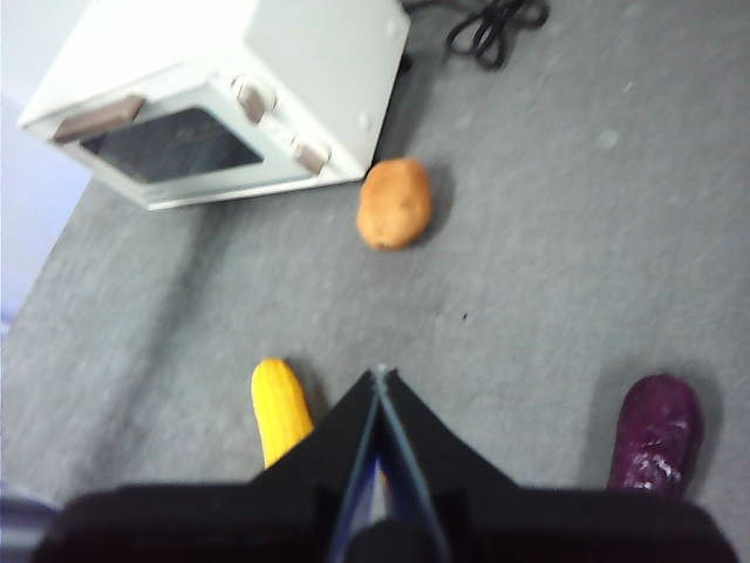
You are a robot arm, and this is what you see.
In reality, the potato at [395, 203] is 6.4 cm wide.
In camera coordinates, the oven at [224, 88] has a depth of 43.4 cm.
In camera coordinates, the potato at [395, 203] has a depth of 44.1 cm.
